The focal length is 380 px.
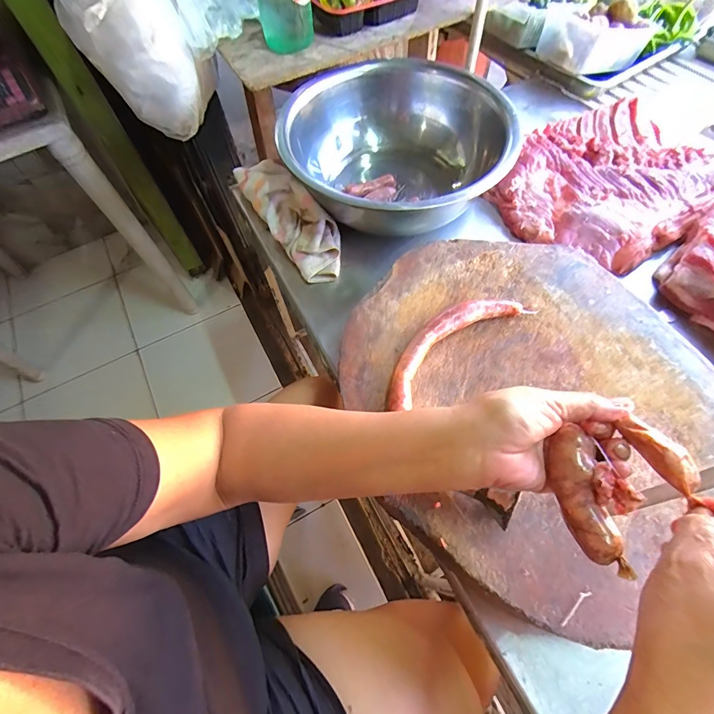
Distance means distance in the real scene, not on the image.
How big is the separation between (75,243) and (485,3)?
1643 mm

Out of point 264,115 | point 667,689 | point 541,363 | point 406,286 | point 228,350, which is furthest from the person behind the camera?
point 228,350

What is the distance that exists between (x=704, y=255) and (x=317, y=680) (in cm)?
73.2

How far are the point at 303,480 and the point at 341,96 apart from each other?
689 millimetres

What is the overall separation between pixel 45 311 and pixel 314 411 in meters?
1.579

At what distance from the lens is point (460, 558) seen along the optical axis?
1.114 feet

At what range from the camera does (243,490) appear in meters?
0.327

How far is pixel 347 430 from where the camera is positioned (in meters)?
0.300

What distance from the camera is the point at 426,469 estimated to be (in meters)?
0.280

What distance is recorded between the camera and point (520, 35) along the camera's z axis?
0.828 m

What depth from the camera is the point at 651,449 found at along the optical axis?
0.256m

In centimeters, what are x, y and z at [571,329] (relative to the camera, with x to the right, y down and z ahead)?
(25.3, -3.3, 44.8)

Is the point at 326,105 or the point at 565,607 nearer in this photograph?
the point at 565,607

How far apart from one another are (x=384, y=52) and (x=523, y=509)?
2.795 feet

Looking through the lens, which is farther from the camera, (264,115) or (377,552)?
(377,552)

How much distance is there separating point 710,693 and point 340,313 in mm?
505

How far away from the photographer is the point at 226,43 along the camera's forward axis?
0.693 m

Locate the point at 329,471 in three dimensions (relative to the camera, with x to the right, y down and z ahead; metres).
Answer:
(-0.022, 0.089, 0.297)

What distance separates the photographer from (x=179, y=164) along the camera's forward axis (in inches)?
40.94

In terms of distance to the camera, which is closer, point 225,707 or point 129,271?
point 225,707

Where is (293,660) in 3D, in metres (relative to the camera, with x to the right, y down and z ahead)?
(-0.070, 0.335, 0.421)

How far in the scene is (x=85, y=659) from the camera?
0.179m

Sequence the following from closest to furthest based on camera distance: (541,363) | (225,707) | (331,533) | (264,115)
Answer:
(225,707) < (541,363) < (264,115) < (331,533)
